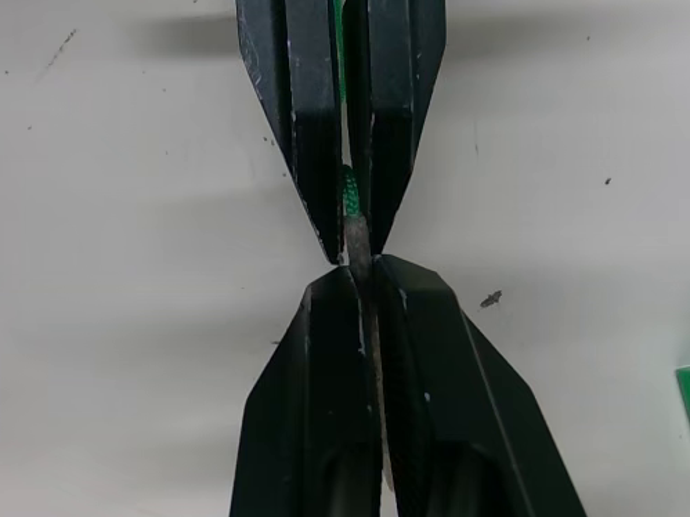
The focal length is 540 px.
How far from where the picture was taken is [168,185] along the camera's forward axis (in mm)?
157

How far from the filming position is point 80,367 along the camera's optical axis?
0.149 m

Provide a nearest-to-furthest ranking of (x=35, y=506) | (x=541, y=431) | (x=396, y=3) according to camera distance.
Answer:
(x=541, y=431) → (x=396, y=3) → (x=35, y=506)

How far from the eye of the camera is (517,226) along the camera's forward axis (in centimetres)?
16.2

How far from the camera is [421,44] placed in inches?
3.50

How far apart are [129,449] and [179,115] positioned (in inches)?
3.85

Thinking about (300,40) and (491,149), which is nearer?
(300,40)

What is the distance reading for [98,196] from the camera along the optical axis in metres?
0.156

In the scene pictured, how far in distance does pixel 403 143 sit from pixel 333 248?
22mm

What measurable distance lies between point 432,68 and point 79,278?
4.60 inches

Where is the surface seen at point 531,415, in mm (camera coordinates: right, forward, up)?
(23, 68, -19)

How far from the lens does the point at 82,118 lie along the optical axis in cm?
15.9

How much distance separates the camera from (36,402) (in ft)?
0.481

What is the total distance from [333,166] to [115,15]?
120 millimetres

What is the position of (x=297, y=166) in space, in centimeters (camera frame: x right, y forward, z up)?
(-0.8, 9.1, 1.6)

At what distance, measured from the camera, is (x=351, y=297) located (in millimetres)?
83

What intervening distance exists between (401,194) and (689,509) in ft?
0.432

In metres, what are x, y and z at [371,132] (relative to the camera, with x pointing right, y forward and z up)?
(0.004, 0.091, 0.022)

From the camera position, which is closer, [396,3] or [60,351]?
[396,3]

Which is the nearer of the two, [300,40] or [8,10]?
[300,40]

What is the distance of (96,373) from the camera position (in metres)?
0.148

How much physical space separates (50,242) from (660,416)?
18.3 cm

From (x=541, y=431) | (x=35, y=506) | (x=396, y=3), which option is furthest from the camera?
(x=35, y=506)
